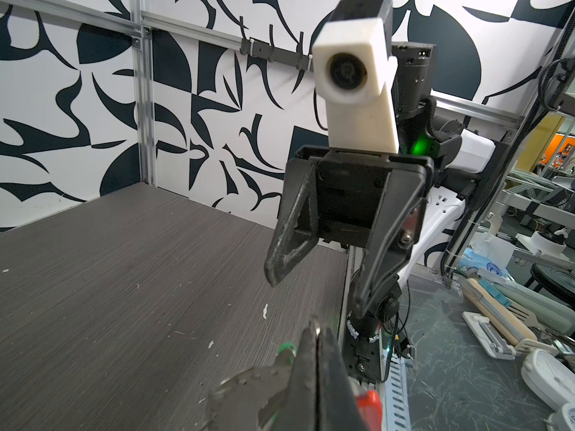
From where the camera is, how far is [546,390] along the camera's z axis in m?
0.406

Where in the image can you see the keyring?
(369, 404)

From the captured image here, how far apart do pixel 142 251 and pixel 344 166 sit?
0.572 m

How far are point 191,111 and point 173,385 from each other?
677mm

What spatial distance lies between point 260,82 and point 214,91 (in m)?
0.148

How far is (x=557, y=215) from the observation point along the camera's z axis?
510 mm

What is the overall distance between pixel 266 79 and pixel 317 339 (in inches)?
27.74

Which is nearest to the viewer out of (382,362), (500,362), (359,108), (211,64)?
(359,108)

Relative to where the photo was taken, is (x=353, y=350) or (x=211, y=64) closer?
(x=353, y=350)

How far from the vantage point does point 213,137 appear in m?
0.785

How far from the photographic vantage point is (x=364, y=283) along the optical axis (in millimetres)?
111

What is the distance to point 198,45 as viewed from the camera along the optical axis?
692 mm

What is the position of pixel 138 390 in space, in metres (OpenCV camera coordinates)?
(-0.200, 0.222, 0.365)

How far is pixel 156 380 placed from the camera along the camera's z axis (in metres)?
0.377

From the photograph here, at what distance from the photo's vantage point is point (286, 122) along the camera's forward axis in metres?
0.692

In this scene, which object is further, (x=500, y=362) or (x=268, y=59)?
(x=268, y=59)

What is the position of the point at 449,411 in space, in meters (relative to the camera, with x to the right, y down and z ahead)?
(0.271, 0.305, 0.383)

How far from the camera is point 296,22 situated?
1.933 feet
